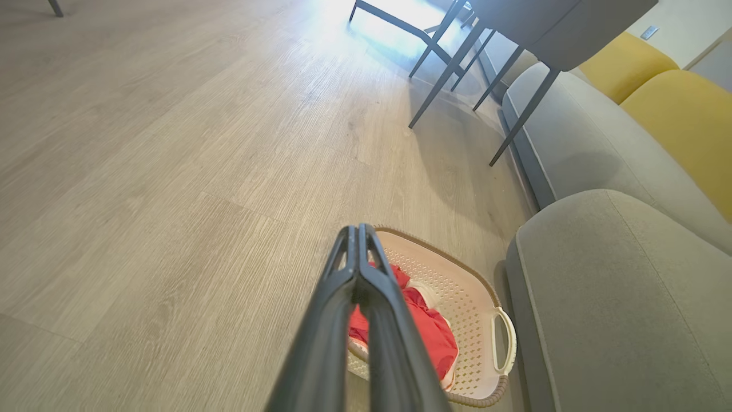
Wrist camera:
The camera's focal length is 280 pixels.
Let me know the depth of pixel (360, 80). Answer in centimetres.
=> 117.6 centimetres
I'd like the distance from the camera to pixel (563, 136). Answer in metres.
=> 1.083 metres
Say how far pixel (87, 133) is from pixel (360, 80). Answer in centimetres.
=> 90.9 centimetres
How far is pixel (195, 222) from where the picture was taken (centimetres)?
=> 53.0 centimetres
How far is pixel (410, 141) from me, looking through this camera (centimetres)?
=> 102.8 centimetres
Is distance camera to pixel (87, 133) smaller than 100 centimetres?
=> yes
